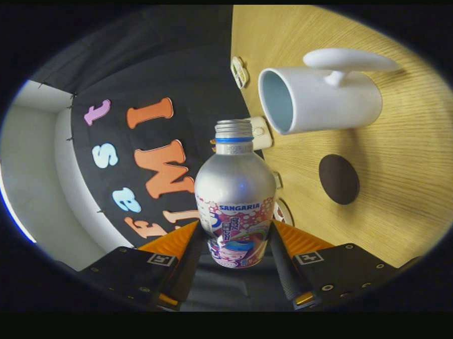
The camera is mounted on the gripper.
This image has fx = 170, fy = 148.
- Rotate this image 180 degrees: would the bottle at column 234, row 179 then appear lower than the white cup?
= no
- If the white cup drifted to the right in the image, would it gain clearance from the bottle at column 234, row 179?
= yes
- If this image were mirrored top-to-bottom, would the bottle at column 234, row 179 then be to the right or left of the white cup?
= left
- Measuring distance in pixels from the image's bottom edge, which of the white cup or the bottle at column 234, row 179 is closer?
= the bottle
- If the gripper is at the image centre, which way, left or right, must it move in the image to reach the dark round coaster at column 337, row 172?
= right
